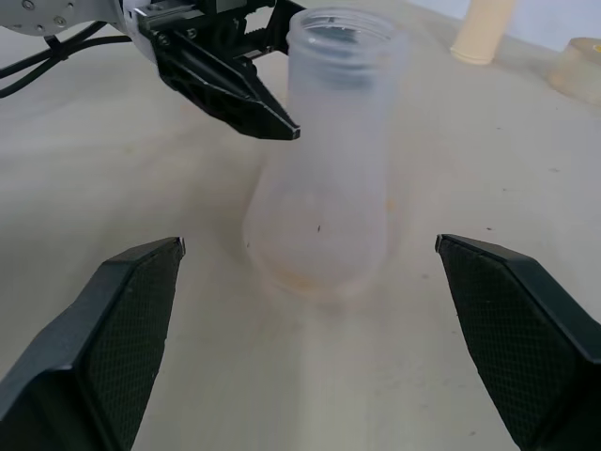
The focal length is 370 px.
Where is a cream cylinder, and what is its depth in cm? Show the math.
Pixel: (486, 19)
Endpoints: (465, 20), (502, 36)
Apparent size = √((502 - 465)² + (36 - 20)²) = 40 px
True size ≈ 5.6 cm
Distance from the camera = focal length × true size / apparent size = 370 × 5.6 / 40 = 51.8 cm
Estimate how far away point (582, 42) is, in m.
0.490
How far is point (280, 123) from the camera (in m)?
0.145
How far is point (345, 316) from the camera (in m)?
0.198
